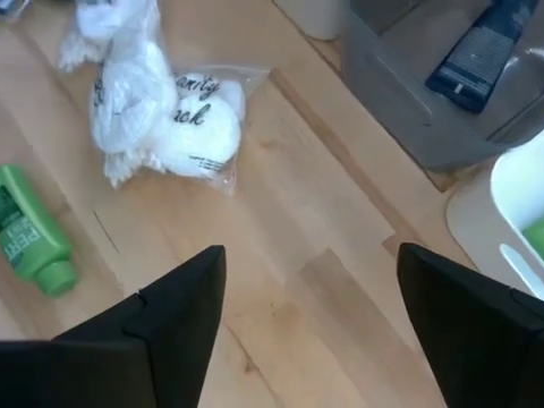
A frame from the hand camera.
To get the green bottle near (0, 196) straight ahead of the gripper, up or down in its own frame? down
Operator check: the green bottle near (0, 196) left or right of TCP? left
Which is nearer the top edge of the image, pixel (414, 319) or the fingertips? the fingertips
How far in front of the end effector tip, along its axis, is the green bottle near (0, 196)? 136 mm
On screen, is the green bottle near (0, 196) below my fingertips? no
